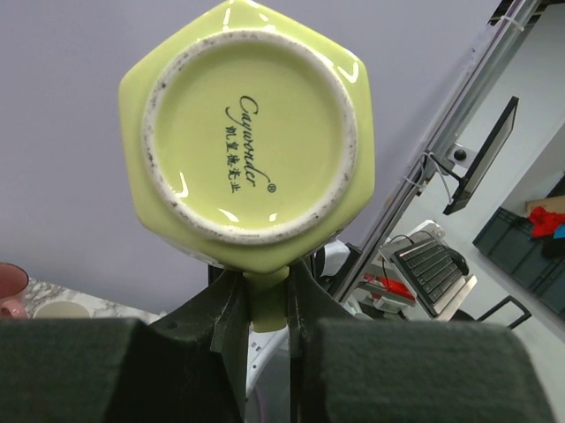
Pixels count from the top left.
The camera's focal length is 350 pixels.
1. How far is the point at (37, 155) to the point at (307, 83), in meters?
~0.757 m
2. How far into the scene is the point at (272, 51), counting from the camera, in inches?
~3.0 in
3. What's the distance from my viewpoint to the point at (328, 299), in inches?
~3.6 in
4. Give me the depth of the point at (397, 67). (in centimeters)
~64.6 cm
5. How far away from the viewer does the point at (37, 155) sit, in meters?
~0.656 m
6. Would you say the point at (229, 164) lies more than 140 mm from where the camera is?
nope
